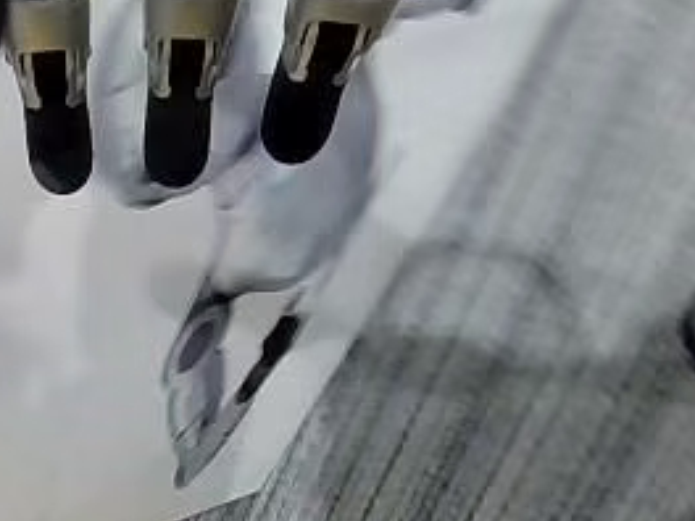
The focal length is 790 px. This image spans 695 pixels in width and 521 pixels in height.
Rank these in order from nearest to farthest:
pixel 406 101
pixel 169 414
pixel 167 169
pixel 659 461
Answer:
pixel 167 169, pixel 169 414, pixel 406 101, pixel 659 461

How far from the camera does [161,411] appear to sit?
33.9 centimetres

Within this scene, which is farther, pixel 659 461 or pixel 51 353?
pixel 659 461

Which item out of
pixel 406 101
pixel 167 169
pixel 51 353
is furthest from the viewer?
pixel 406 101

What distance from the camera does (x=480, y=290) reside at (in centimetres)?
60.1

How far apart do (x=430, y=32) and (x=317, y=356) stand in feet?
0.711

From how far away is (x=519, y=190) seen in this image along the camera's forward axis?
1.972 ft

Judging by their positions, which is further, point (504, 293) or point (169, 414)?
point (504, 293)

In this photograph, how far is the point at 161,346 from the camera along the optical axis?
11.91 inches

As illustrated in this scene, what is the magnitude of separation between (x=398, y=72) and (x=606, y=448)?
1.013 ft

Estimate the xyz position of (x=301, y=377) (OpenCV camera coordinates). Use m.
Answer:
(-0.030, 0.077, 0.526)

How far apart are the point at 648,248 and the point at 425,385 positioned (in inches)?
6.52

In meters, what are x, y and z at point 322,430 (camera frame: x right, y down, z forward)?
(-0.019, 0.130, 0.615)

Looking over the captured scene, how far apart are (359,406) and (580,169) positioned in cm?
22.0

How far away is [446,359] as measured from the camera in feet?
1.974

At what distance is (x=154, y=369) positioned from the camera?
30.6 centimetres

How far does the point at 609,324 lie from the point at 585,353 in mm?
24

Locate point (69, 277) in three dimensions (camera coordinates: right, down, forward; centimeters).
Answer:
(-8.0, 0.5, 22.2)

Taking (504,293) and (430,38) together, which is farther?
(504,293)

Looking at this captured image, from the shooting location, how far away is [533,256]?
23.48 inches

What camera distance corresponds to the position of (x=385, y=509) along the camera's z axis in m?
0.605

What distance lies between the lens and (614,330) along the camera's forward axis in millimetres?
582

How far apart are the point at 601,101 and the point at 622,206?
2.81 inches
